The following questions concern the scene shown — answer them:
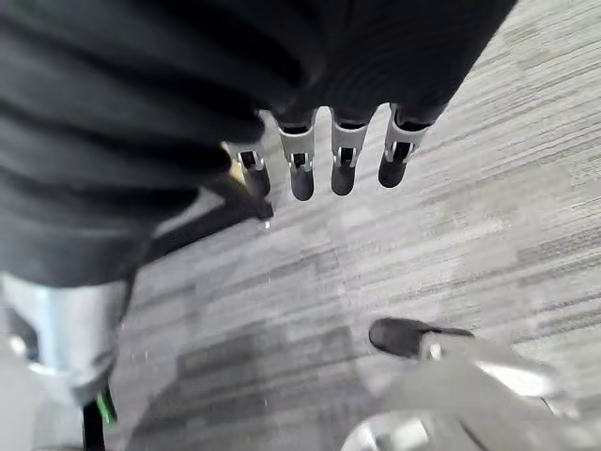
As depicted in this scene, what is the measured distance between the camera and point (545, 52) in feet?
2.10

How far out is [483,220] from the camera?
1.979 ft

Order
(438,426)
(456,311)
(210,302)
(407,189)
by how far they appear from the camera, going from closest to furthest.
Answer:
(438,426)
(456,311)
(407,189)
(210,302)

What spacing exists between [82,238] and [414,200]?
26.74 inches

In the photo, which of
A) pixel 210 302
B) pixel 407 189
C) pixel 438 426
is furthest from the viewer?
pixel 210 302

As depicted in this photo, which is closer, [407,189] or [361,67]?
[361,67]

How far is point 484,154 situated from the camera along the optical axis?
2.082ft

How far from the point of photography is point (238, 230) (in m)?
0.84

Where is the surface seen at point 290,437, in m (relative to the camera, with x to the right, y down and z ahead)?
(-0.005, 0.453, 0.640)

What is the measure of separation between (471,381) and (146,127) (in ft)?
0.77

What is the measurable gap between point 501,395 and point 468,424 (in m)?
0.04

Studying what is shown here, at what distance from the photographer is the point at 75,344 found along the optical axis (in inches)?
5.28

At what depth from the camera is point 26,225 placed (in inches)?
3.14

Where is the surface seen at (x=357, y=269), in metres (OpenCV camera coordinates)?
(0.152, 0.077, 0.672)

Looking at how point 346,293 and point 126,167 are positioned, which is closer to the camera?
point 126,167

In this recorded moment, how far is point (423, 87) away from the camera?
0.08 meters

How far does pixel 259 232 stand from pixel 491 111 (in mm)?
638

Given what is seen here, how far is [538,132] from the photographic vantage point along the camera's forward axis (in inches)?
23.86

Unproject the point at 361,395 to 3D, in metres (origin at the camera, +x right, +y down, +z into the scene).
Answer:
(0.144, 0.335, 0.600)

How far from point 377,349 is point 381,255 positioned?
20.7 cm

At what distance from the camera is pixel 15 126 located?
0.06 metres

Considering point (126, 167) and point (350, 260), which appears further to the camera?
point (350, 260)

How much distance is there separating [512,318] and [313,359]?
0.41 metres
